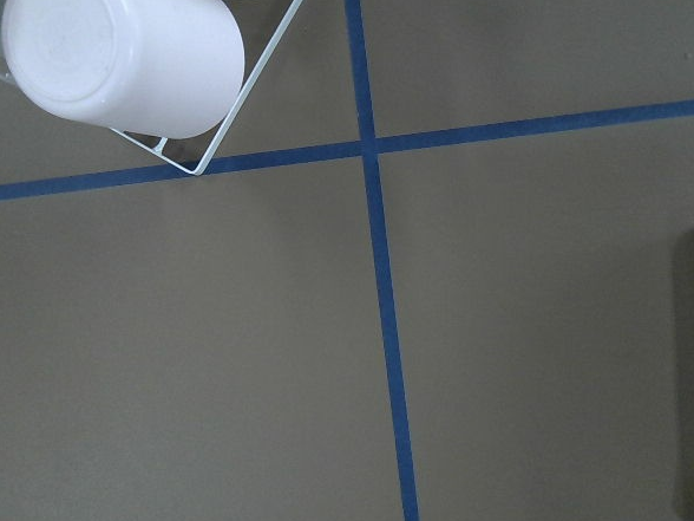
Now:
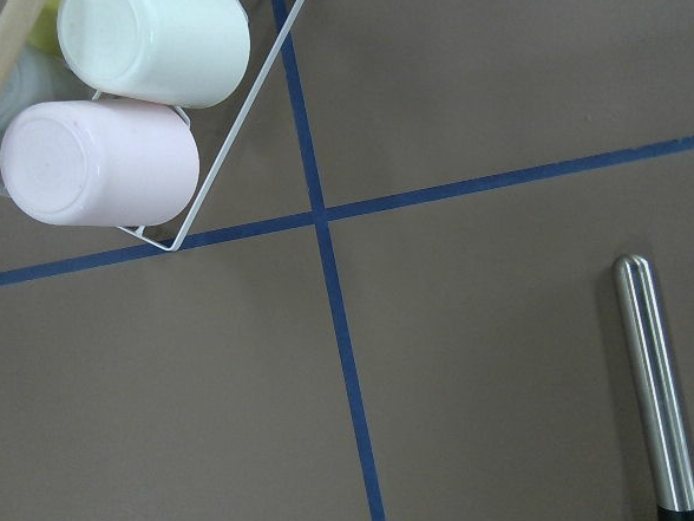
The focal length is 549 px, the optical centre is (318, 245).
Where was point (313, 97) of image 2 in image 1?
[371, 5]
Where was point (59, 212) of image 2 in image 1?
[78, 101]
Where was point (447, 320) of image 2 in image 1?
[504, 277]
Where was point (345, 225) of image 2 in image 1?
[397, 159]
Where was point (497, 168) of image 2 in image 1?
[578, 106]
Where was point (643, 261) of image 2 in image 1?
out of view
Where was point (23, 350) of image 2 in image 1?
[17, 276]
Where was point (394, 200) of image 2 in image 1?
[456, 134]
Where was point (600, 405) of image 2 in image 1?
[662, 381]
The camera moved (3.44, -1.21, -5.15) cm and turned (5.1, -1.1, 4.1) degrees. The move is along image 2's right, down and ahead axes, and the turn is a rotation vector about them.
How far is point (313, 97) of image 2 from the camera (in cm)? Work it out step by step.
Match in image 1: (371, 5)
Lens distortion: small
With the camera's turn undone = (371, 5) rotated by (-5.1, 1.1, -4.1) degrees = (365, 57)
Disparity in x = 365 - 313 = 52 px
Pixels from centre = 365 - 318 = 47 px
Depth = (focal length * move right - pixels from centre * move ahead) / disparity = (549 * 3.44 - 47 * (-5.15)) / 52 = (1888.56 - (-242.05)) / 52 = 2130.61 / 52 = 41.0 cm
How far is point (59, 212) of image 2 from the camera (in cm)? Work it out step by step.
Match in image 1: (78, 101)
Lens distortion: small
With the camera's turn undone = (78, 101) rotated by (-5.1, 1.1, -4.1) degrees = (87, 170)
Disparity in y = 170 - 212 = -42 px
Pixels from centre = 170 - 245 = -75 px
Depth = (focal length * move down - pixels from centre * move ahead) / disparity = (549 * (-1.21) - (-75) * (-5.15)) / (-42) = (-664.29 - 386.25) / (-42) = -1050.54 / (-42) = 25.0 cm
